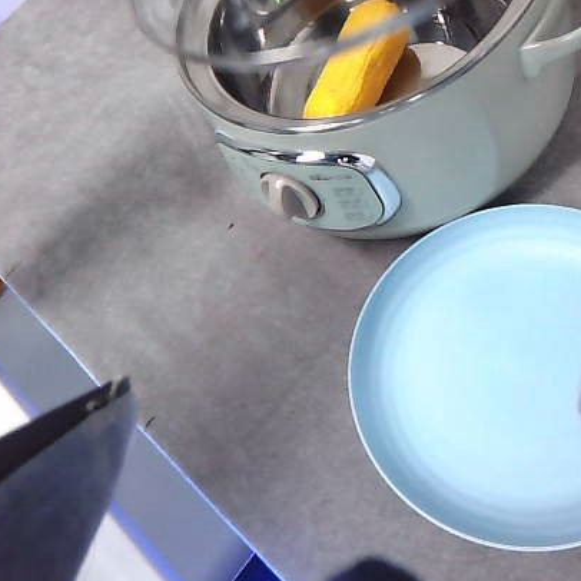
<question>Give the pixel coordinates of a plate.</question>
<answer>column 531, row 374</answer>
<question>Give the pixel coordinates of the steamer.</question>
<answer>column 467, row 129</answer>
